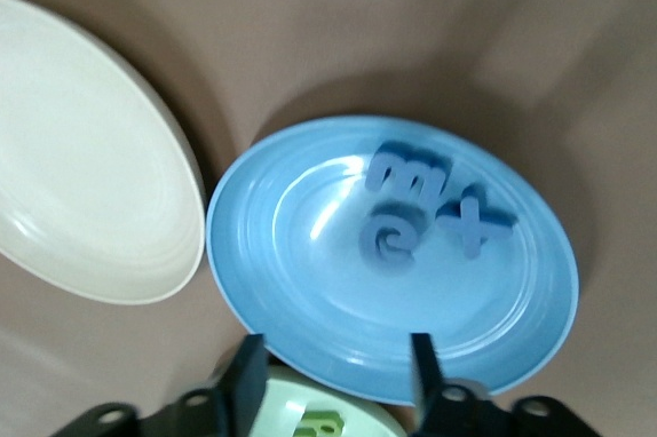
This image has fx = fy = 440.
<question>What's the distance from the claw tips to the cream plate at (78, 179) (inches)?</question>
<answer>It measures 8.8 in.</answer>
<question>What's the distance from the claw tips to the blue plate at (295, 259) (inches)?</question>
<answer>It measures 4.3 in.</answer>
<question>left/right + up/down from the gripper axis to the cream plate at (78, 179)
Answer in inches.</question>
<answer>It's 6.8 in left and 2.1 in up in the gripper's frame.</answer>
